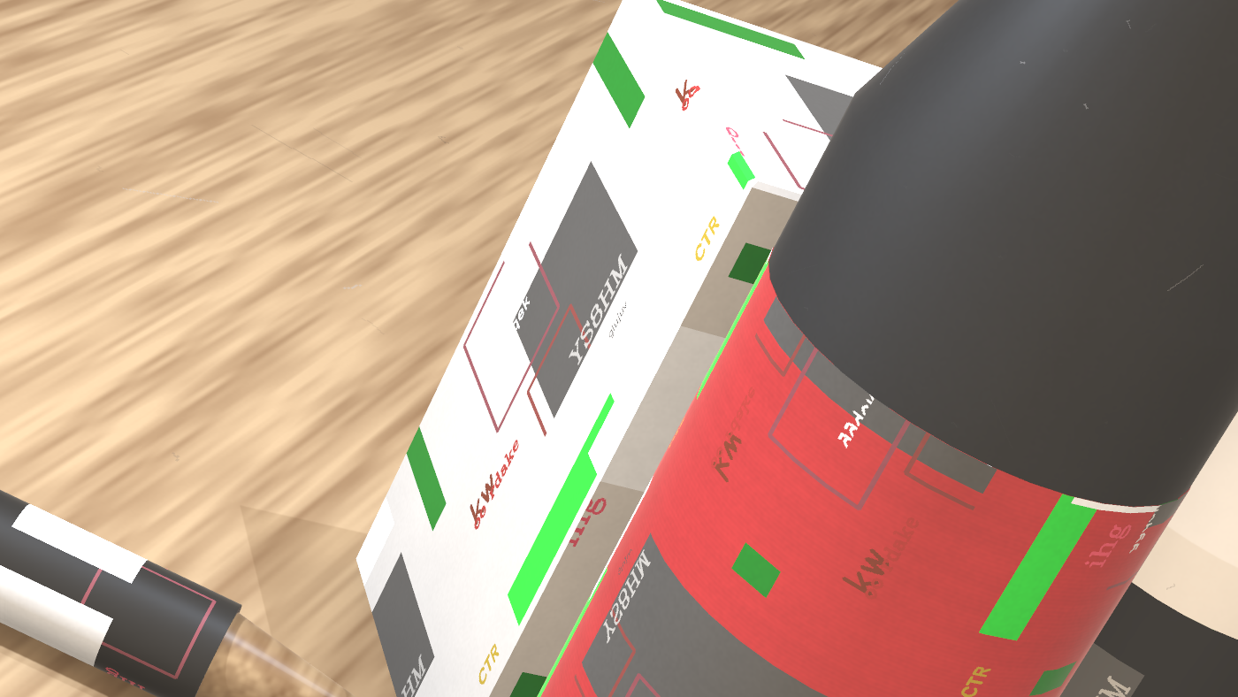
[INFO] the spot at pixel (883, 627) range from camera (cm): 32.0
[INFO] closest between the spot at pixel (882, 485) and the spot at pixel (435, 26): spot at pixel (882, 485)
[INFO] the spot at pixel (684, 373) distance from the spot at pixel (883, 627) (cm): 6.6
